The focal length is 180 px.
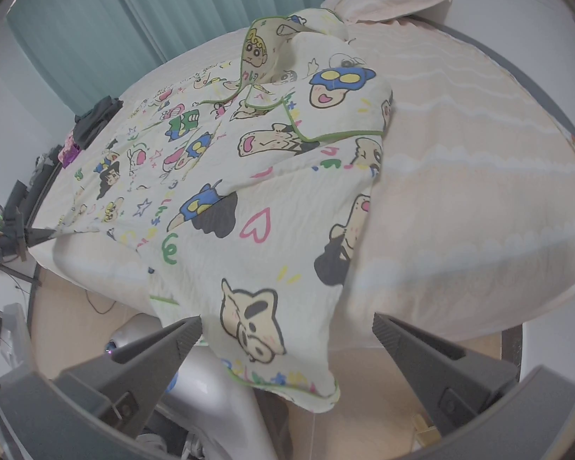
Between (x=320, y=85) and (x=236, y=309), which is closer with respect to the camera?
(x=236, y=309)

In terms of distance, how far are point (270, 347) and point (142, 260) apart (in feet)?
0.408

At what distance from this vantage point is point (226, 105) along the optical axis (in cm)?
19.5

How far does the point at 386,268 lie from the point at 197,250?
11.8cm

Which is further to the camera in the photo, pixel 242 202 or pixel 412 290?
pixel 242 202

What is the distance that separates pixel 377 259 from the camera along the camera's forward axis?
0.314 ft

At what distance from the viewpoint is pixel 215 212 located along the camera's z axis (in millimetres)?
119

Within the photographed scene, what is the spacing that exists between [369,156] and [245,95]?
16.9cm

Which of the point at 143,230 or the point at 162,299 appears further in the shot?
the point at 143,230

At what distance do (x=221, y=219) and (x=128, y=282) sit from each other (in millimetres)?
117

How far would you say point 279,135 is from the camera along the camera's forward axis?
12.6 cm

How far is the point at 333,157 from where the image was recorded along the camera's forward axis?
107mm

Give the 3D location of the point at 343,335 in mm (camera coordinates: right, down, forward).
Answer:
(33, 61, 95)

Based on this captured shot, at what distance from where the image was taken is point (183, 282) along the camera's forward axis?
0.111 metres

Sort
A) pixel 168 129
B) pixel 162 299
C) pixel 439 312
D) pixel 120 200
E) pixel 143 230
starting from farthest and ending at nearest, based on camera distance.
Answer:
pixel 168 129 > pixel 120 200 > pixel 143 230 > pixel 162 299 > pixel 439 312

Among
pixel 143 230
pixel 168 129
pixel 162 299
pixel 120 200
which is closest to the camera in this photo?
pixel 162 299

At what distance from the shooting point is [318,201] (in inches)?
4.01

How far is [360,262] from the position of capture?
0.095 metres

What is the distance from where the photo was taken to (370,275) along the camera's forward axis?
9.4cm

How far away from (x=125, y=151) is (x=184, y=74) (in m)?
0.368

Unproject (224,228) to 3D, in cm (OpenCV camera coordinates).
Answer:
(-4.0, -0.1, 11.3)

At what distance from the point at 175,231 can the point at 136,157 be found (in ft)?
0.605

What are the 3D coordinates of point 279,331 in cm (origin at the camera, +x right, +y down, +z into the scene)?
(-0.4, 5.1, 8.5)
